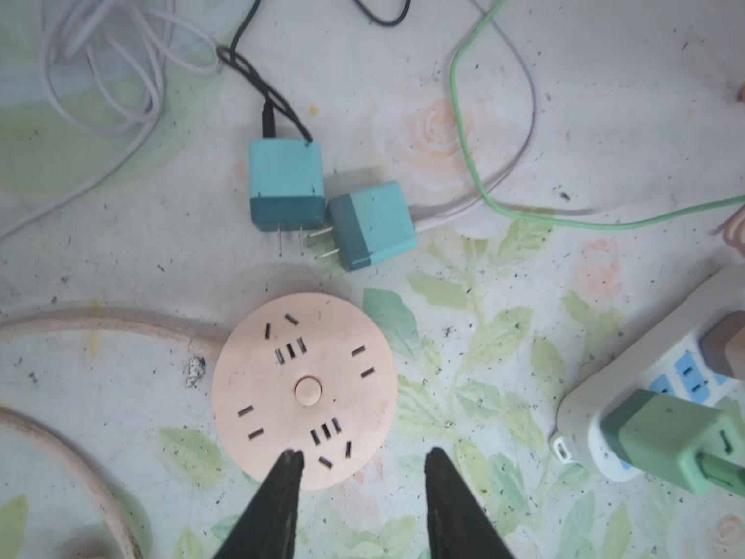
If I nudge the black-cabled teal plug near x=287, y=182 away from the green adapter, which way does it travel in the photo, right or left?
left
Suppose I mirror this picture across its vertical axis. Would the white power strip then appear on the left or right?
left
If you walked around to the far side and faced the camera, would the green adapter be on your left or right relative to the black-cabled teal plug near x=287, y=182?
left
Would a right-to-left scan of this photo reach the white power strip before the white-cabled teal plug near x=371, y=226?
yes
